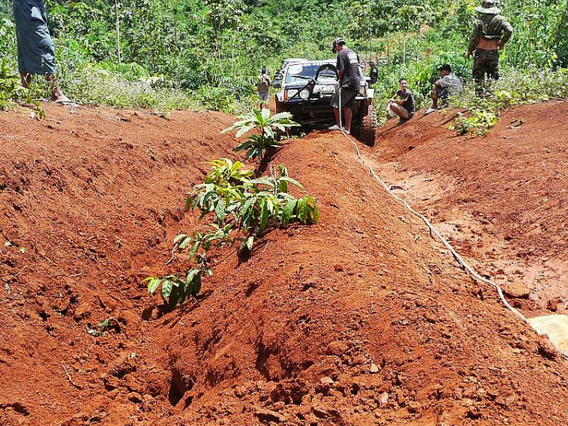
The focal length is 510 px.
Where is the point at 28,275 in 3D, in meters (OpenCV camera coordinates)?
(-1.71, 0.42, 3.43)

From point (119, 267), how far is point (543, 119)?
20.9 feet

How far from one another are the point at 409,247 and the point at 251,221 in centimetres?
128

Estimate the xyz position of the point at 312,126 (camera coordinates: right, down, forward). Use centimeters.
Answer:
(54, -162, 958)

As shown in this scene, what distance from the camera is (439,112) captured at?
10628mm

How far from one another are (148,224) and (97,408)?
2.31m

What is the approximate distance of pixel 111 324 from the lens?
340cm

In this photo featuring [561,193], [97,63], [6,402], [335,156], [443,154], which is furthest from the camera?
[97,63]

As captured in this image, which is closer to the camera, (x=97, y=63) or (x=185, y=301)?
(x=185, y=301)

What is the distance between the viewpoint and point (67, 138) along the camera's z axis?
5262 millimetres

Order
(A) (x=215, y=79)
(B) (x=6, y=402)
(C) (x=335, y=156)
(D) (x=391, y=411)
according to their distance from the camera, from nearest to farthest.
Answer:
(D) (x=391, y=411)
(B) (x=6, y=402)
(C) (x=335, y=156)
(A) (x=215, y=79)

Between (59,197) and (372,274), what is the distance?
9.02 ft

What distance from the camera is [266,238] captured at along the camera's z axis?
12.4 ft

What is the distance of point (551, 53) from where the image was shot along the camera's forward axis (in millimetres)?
11824

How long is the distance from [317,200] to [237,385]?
209 centimetres

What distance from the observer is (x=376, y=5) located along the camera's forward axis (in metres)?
22.9

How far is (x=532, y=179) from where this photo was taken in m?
5.31

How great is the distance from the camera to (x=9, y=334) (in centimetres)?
292

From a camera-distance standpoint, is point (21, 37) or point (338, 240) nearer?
point (338, 240)

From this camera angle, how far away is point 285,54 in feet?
108

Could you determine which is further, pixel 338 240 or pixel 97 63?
pixel 97 63

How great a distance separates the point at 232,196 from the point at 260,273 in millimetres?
1001

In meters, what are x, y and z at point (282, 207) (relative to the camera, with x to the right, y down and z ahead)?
(-0.01, -0.04, 3.78)
